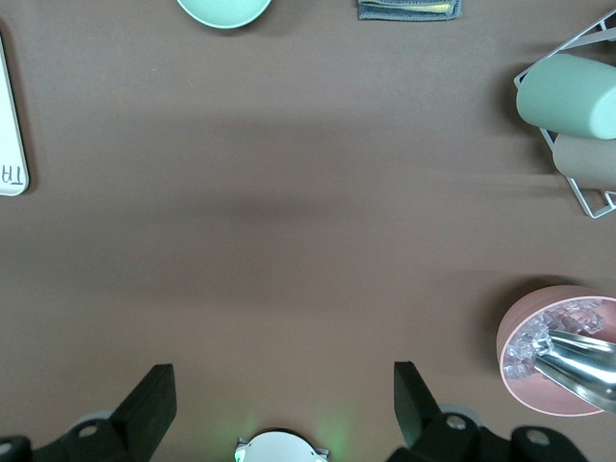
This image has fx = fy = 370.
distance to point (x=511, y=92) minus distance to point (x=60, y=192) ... -122 mm
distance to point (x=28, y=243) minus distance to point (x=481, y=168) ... 125 mm
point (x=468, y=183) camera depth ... 523 mm
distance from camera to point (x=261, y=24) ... 484 mm
